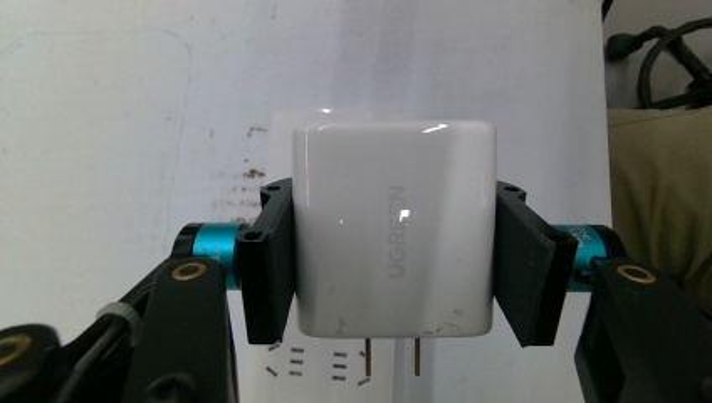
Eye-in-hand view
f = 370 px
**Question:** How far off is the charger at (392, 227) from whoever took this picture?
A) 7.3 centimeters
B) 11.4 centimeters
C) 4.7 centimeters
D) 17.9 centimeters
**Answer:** A

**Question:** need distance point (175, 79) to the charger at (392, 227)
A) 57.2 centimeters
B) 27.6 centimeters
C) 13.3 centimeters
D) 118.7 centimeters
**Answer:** B

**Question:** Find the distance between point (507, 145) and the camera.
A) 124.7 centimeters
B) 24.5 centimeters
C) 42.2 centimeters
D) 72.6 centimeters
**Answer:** B

